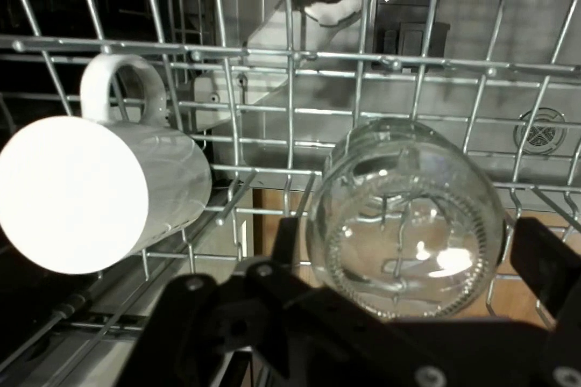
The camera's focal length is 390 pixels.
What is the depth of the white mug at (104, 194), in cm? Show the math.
Physical span ≈ 7.8 cm
Edges: (59, 116), (138, 252)
Apparent span = √((138 - 59)² + (252 - 116)²) = 157 px
Distance = focal length × physical span / apparent span = 390 × 7.8 / 157 = 19.4 cm
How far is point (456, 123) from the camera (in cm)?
28.7
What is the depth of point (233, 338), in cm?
11.3
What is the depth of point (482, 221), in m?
0.136
